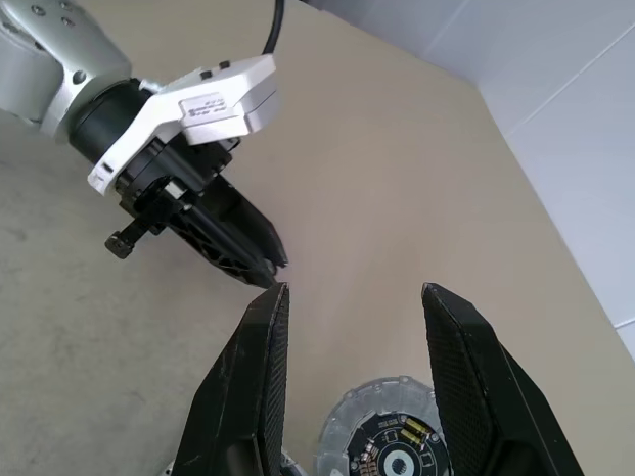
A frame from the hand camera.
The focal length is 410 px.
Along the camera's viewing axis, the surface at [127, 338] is 0.235 m out.
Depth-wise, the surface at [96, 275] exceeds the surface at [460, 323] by 0.167 m.
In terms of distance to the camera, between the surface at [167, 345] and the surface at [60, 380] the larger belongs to the surface at [167, 345].
